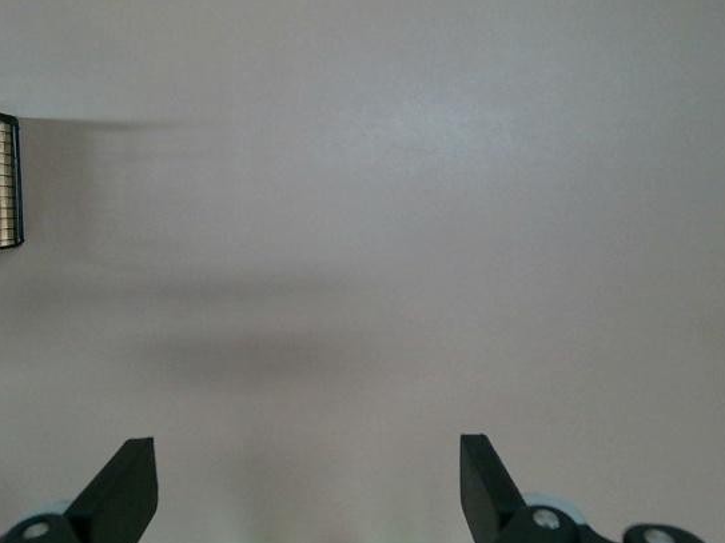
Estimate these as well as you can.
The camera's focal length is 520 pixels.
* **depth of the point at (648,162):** 62 cm
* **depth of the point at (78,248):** 63 cm
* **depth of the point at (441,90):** 61 cm
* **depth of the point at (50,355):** 66 cm
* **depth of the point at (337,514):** 69 cm
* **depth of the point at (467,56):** 60 cm
